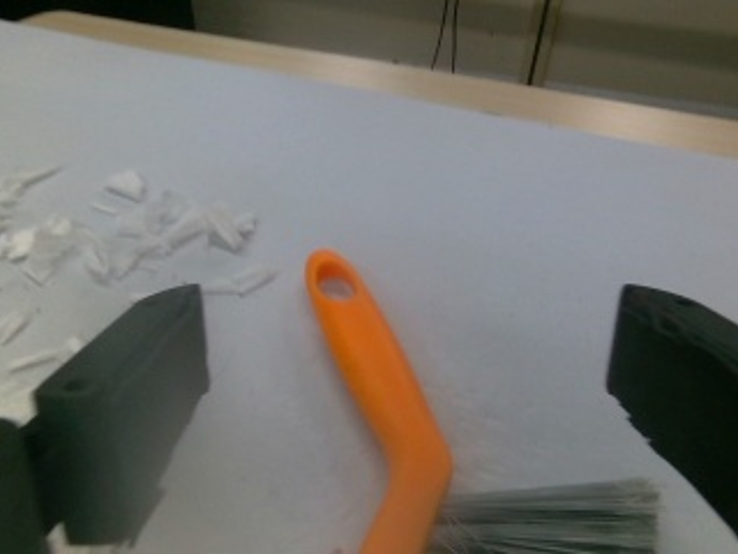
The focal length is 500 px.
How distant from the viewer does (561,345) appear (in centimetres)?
20.2

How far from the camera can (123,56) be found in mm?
423

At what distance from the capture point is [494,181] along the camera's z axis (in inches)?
11.27

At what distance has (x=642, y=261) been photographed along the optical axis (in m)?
0.238

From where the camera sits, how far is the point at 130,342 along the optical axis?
7.4 cm

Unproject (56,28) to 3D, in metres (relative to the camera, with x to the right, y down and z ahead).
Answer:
(-0.335, -0.266, 0.528)

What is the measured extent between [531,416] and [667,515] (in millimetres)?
48

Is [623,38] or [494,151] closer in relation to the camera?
[494,151]

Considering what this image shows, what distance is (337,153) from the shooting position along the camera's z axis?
30.7cm

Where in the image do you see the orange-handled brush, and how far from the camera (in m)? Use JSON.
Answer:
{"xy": [386, 400], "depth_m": 0.175}

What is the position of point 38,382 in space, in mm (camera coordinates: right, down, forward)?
(-127, 40, 189)

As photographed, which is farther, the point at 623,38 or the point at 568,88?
the point at 568,88

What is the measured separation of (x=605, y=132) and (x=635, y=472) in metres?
0.264

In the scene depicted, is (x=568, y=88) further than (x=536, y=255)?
Yes

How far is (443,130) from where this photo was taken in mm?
328

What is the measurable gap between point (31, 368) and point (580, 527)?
20.3 cm

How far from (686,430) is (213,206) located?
242mm

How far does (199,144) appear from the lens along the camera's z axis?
1.040 feet
